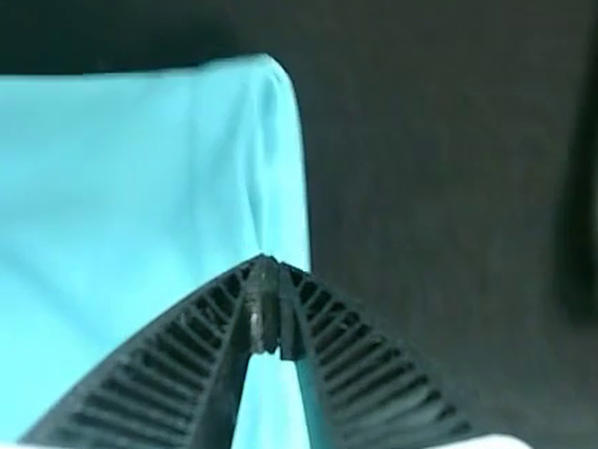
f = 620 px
the surface at (495,339) depth: 20 cm
the surface at (389,50) distance from lens: 21 cm
d(the surface at (495,339), the surface at (562,59)): 10 cm
